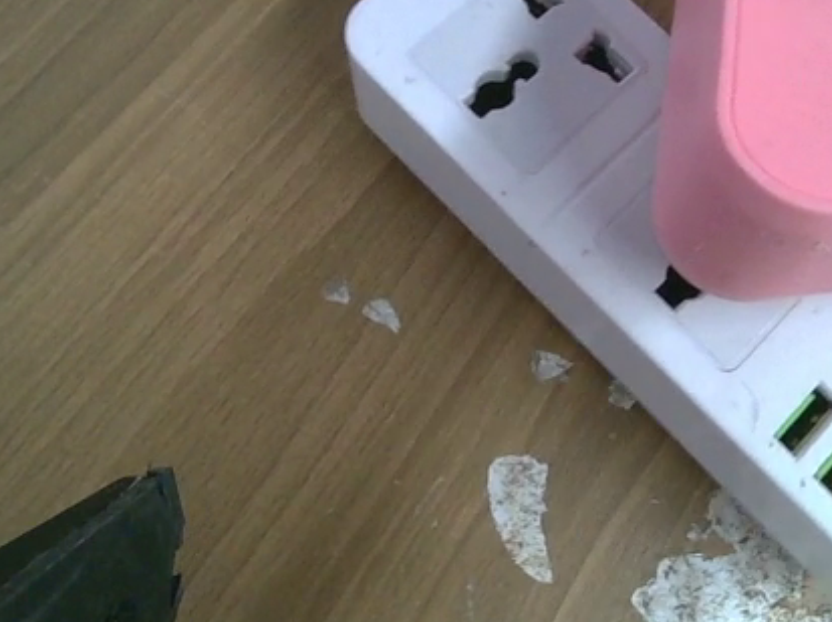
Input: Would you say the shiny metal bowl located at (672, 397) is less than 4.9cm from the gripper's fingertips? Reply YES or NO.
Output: Not in this picture
Input: What left-right shift would put the TCP in line with the flakes located at (522, 484)?
Output: Right: 0.2cm
Input: Find a white power strip and give the pixel.
Output: (532, 133)
